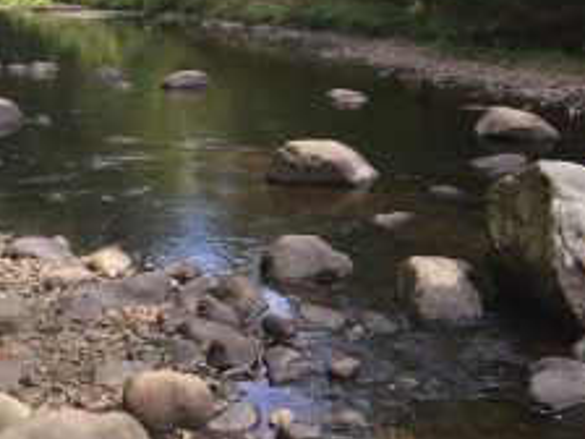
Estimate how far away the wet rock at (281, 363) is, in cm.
779.9
